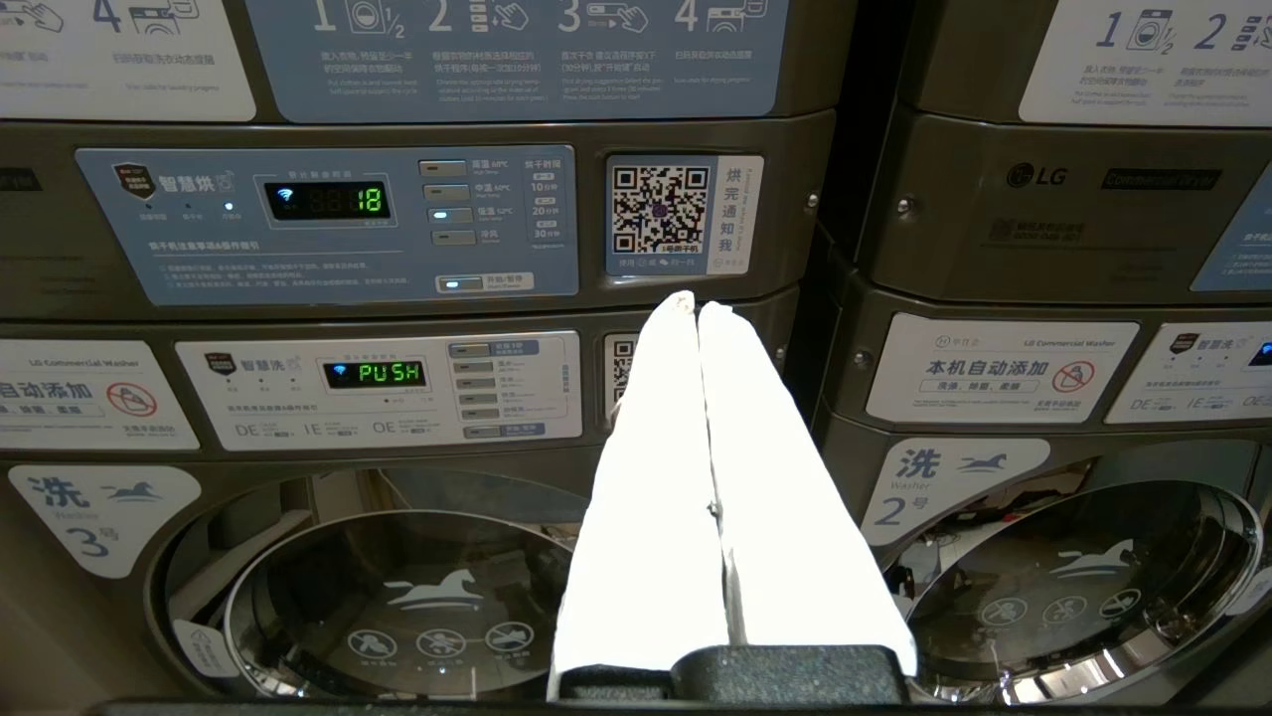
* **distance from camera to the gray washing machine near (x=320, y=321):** 43.7 cm
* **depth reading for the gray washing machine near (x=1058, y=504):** 64.8 cm
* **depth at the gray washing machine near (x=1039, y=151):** 40.7 cm
